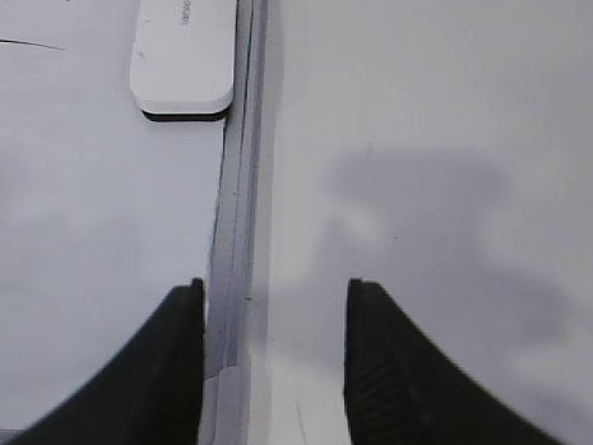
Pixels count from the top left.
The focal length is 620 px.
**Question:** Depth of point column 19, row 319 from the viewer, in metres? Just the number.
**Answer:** 0.311

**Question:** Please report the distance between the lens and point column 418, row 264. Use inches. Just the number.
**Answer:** 13.8

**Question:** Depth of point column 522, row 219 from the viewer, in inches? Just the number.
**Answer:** 14.5

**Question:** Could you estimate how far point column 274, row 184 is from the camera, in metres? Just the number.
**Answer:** 0.375

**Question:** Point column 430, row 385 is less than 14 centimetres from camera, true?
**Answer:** yes

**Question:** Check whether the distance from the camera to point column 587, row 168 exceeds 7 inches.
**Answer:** yes

